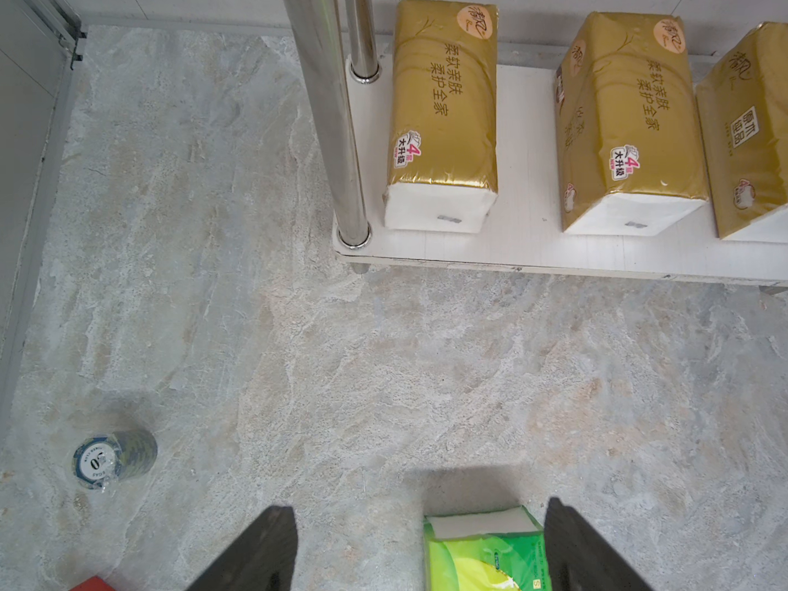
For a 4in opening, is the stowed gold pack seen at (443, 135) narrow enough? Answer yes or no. Yes.
